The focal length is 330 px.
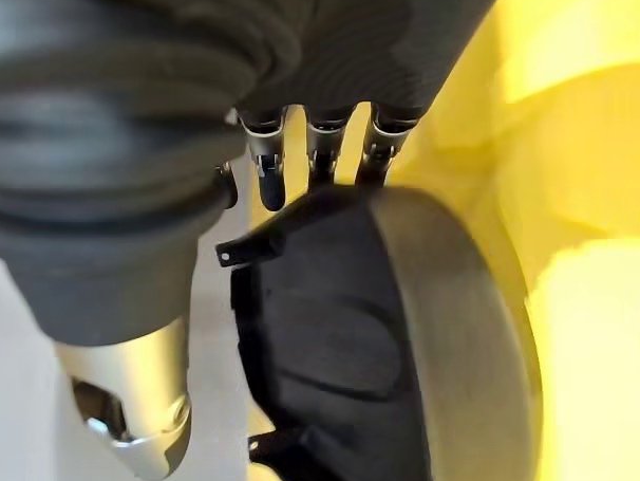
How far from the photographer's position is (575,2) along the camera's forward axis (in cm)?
14.7

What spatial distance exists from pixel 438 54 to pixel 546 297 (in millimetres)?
121

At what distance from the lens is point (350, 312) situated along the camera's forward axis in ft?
0.543

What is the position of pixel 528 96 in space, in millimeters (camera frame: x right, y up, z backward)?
(97, 67, -164)

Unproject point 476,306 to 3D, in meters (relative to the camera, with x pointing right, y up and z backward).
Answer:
(0.046, -0.019, -0.100)

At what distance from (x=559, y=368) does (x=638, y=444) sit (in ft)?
0.107

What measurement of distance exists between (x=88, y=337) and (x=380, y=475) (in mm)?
139

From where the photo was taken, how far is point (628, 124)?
5.08 inches

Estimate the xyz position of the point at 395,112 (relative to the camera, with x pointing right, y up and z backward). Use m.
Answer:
(0.022, 0.038, -0.103)

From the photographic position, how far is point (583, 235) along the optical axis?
0.139 m

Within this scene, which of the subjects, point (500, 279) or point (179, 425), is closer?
point (179, 425)

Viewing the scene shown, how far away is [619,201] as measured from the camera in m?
0.130

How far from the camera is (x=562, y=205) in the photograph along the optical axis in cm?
14.8

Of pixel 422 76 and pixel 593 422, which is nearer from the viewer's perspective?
pixel 422 76

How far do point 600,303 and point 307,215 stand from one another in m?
0.123

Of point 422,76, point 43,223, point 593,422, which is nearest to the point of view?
point 43,223

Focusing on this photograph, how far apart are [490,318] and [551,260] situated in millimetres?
68

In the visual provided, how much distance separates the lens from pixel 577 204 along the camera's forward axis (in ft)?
0.468

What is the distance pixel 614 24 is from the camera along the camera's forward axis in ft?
0.440

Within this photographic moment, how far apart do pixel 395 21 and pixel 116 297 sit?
2.79 inches

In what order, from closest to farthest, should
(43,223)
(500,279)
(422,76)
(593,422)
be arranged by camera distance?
(43,223) → (422,76) → (593,422) → (500,279)

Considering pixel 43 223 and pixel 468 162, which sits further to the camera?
pixel 468 162

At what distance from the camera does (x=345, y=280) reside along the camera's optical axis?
0.549 ft
